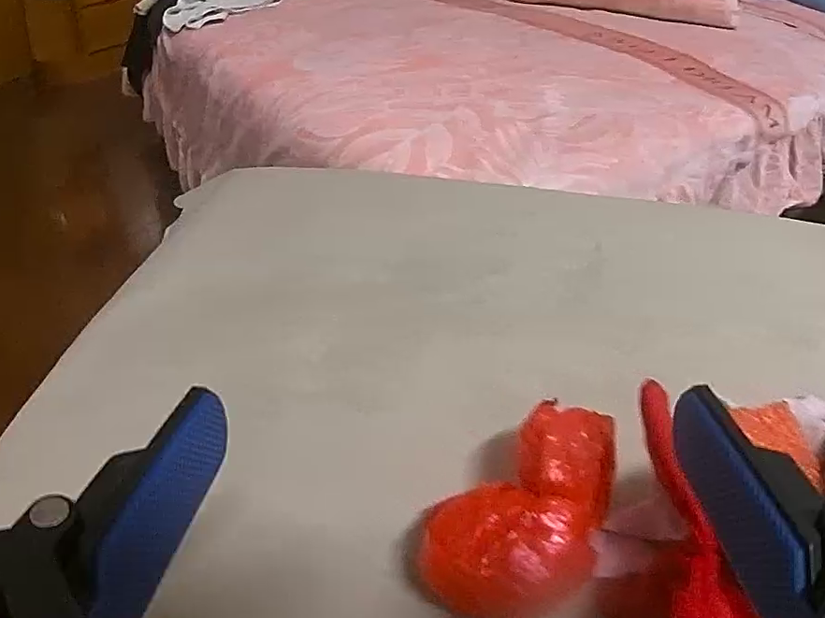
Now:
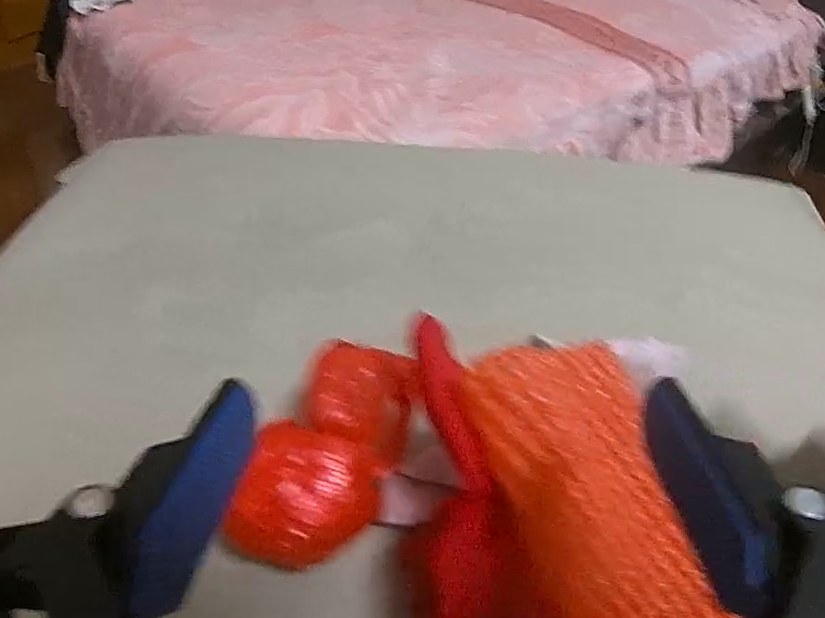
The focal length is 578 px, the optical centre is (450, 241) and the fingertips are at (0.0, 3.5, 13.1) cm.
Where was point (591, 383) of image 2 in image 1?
[781, 440]
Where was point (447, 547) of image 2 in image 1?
[682, 598]
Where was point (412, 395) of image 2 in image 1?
[619, 454]
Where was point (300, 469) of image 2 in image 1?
[525, 531]
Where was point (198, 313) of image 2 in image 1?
[363, 359]
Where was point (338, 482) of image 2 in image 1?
[559, 542]
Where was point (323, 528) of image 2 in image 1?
[546, 586]
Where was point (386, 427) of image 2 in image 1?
[596, 485]
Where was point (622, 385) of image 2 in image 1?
[799, 440]
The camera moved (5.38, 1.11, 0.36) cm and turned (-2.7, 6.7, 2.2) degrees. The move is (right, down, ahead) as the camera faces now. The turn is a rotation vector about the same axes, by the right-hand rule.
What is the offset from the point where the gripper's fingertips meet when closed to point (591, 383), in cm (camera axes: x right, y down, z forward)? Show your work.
Match in image 1: (781, 440)
Lens distortion: too large to triangulate
Estimated depth ≈ 16.3 cm
Right of the camera ≈ 4.2 cm
Down from the camera ≈ 4.2 cm
From the fingertips = (right, down, depth) − fingertips = (4.2, 4.2, 16.3) − (0.0, 3.5, 13.1) = (4.2, 0.7, 3.2) cm
Between the fingers? no
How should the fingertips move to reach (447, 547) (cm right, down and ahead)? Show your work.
Match in image 1: (682, 598)
Lens distortion: too large to triangulate
Estimated depth ≈ 13.6 cm
Right of the camera ≈ -0.1 cm
Down from the camera ≈ 8.0 cm
From the fingertips = (right, down, depth) − fingertips = (-0.1, 8.0, 13.6) − (0.0, 3.5, 13.1) = (-0.1, 4.5, 0.5) cm
Between the fingers? no
